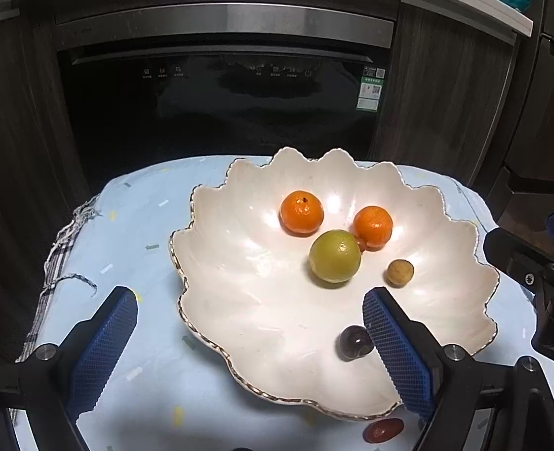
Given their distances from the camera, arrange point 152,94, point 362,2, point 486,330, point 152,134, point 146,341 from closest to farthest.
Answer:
point 486,330 → point 146,341 → point 362,2 → point 152,94 → point 152,134

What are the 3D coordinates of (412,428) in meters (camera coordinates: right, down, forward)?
(0.111, 0.161, 0.182)

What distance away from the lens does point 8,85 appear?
287mm

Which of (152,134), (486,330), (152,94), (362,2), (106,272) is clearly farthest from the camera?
(152,134)

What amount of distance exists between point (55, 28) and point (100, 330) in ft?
1.76

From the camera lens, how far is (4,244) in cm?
32.0

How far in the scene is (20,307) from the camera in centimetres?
35.1

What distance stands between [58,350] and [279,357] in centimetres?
17.5

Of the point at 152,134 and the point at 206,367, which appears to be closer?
the point at 206,367

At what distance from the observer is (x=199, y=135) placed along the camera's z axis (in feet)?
1.71

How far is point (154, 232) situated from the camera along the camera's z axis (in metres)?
0.31

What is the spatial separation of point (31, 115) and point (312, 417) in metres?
0.58

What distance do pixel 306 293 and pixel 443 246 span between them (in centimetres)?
15.5

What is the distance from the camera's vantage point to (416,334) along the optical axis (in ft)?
0.27

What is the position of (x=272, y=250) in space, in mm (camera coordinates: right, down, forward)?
(-4, 26, 304)

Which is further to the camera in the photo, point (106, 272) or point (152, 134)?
point (152, 134)

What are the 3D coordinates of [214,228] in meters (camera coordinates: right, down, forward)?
(-0.057, 0.003, 0.271)

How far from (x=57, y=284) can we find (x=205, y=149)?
1.243 feet

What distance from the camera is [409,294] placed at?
0.27m

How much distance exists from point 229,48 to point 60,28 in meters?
0.30

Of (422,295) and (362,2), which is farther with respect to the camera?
(362,2)

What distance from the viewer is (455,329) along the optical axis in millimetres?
217

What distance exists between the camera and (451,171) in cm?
63.6
